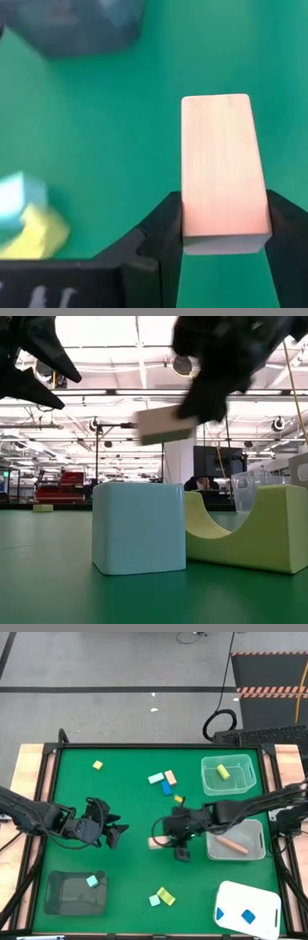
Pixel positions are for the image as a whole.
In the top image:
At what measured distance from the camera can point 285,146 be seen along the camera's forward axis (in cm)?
20.8

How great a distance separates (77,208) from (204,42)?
198 millimetres

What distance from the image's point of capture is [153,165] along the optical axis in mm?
240

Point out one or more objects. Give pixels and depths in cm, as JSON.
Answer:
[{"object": "tan-pink bar", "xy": [223, 171], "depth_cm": 9.5}]

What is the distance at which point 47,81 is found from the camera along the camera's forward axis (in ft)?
1.06

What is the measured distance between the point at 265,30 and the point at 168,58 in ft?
0.32

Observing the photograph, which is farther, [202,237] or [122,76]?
[122,76]

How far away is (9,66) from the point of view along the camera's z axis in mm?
350

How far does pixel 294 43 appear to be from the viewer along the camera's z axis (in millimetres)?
240

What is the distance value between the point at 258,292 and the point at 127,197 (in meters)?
0.12

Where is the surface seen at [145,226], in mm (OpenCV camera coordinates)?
(-2, 19, 75)

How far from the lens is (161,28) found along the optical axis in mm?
299

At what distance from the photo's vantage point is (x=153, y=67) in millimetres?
282

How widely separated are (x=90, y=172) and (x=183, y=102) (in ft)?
0.54

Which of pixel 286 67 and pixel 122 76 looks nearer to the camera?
pixel 286 67

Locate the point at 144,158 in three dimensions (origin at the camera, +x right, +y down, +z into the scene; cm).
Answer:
(-0.8, 0.4, 24.6)

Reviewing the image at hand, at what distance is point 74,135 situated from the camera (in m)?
0.28

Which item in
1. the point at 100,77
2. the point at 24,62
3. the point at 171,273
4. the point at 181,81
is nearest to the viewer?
the point at 171,273
